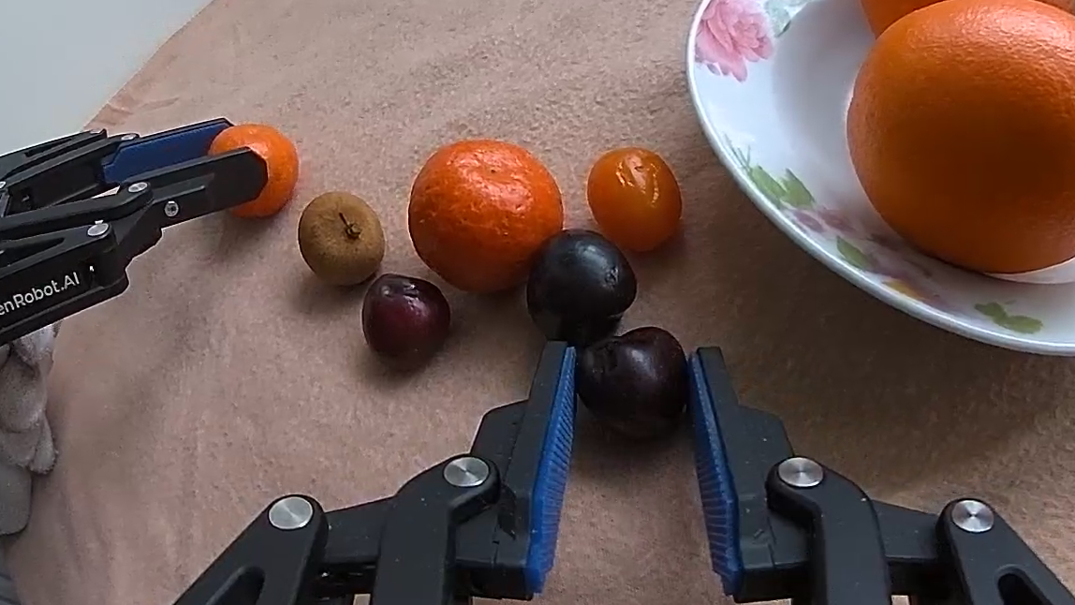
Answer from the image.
To move the brown longan away from the middle of the image, do I slide it right or left?
left
In a per-half count of items, which half's total, left or right, does the brown longan add to?
left
If you pan a magnifier downward starting at the photo's top edge, which of the kumquat or the dark cherry seen at x=633, y=382 does it pass over first?
the kumquat
